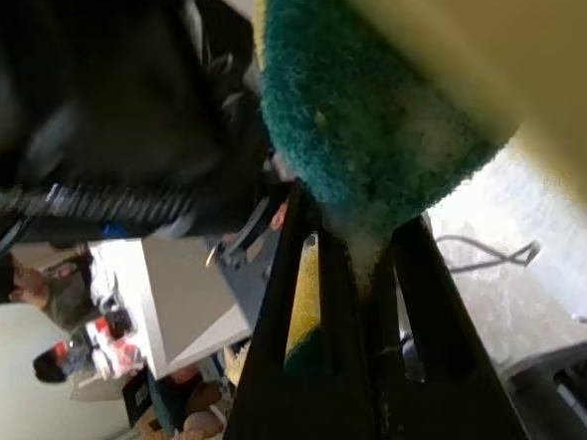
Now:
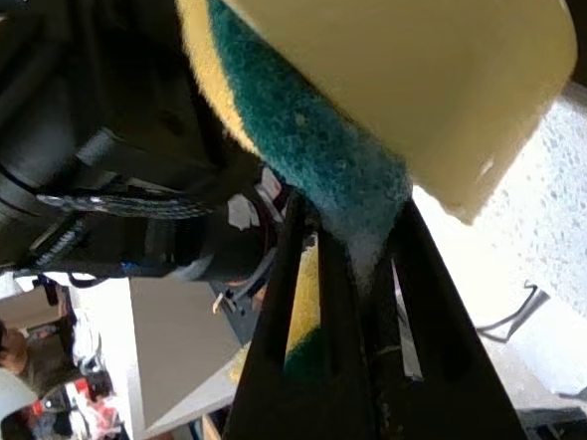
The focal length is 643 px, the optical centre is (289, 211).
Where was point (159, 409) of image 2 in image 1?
[178, 346]
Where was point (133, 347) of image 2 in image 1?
[147, 287]
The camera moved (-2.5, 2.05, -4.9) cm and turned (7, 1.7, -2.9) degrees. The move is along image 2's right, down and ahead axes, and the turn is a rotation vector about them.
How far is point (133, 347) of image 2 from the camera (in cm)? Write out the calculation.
Same point in image 1: (147, 287)
Lens distortion: small
Without the rotation = (147, 287) rotated by (-7, -1.7, 2.9) degrees = (118, 361)
Shift in x = 118 − 133 = -15 px
Pixels from centre = 118 − 289 = -171 px
Depth = (focal length × move right − pixels from centre × move ahead) / shift = (643 × (-2.5) − (-171) × (-4.9)) / (-15) = (-1607.5 − 837.9) / (-15) = -2445.4 / (-15) = 163.0 cm
